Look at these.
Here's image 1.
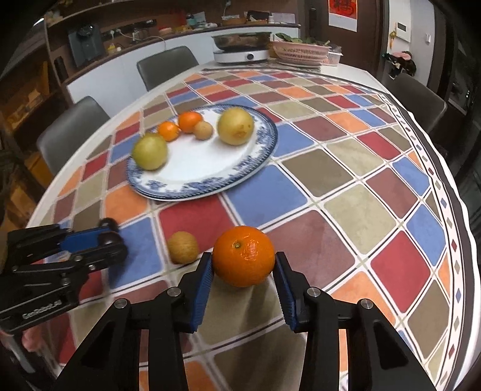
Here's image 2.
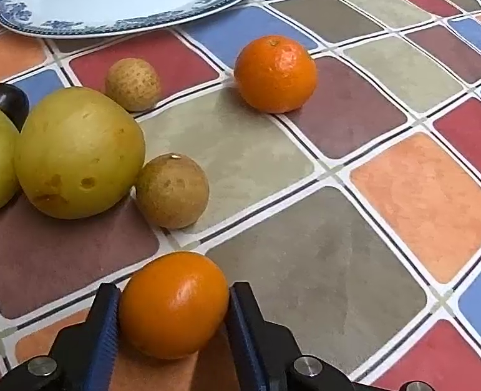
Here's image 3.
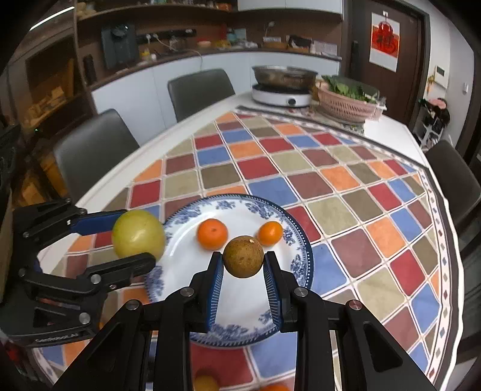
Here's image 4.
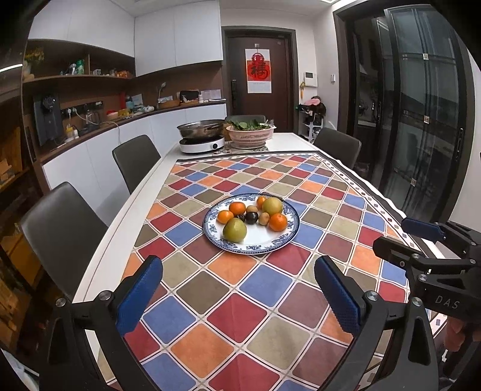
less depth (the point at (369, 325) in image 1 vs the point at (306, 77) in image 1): The point at (369, 325) in image 1.
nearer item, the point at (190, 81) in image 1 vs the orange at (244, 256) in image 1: The orange at (244, 256) in image 1.
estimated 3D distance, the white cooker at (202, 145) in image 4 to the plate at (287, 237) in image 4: 68 centimeters.
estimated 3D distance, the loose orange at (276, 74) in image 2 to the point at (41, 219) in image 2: 12 centimeters.
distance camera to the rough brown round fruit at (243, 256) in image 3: 11 centimeters.
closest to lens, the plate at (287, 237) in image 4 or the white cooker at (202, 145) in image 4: The plate.
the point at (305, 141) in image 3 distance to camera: 43 centimeters.
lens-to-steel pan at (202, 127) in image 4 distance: 82 centimeters.
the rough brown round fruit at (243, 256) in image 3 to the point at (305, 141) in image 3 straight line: 40 centimeters.
